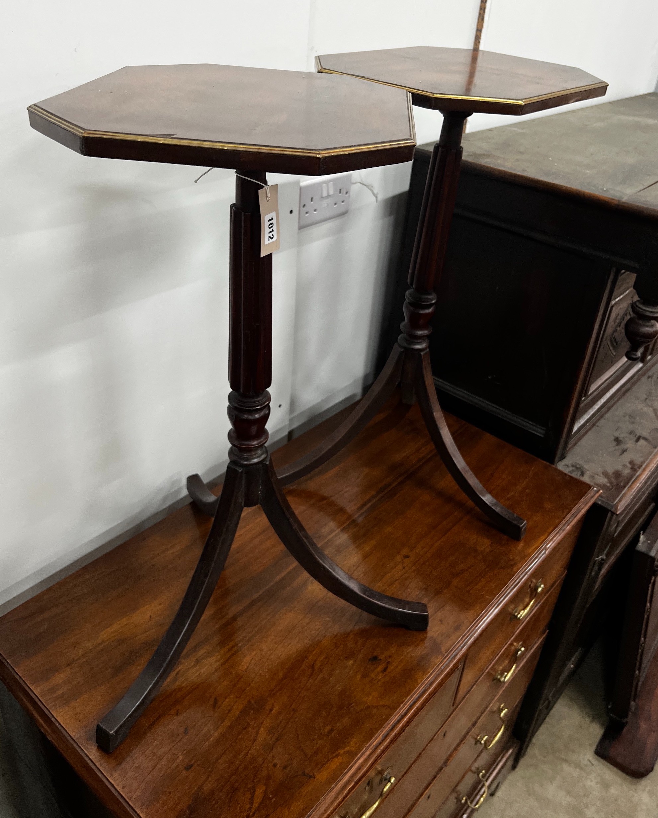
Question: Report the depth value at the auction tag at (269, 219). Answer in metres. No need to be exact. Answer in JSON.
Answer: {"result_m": 1.28}

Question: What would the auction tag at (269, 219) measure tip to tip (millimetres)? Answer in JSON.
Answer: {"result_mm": 85}

